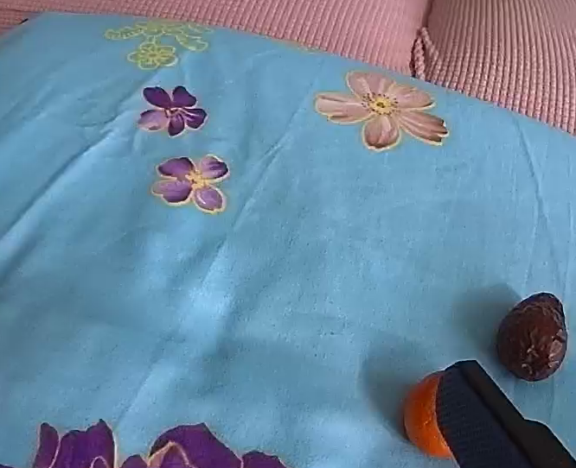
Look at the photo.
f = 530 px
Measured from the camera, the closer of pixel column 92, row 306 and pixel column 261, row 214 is pixel column 92, row 306.
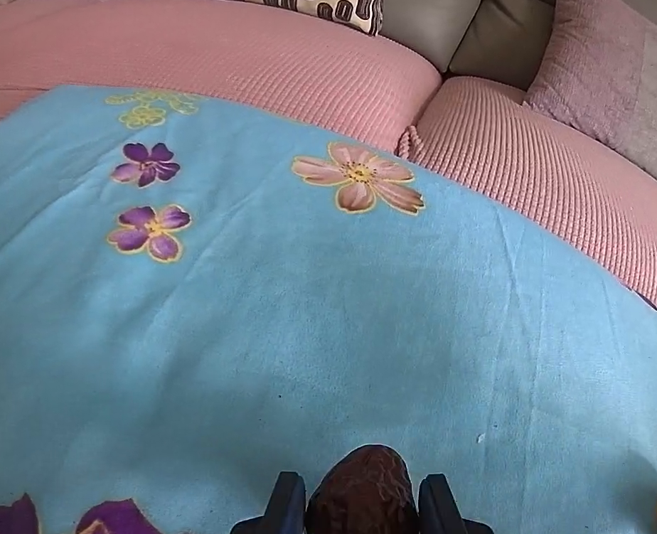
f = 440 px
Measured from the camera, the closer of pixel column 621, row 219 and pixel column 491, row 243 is pixel column 491, row 243.
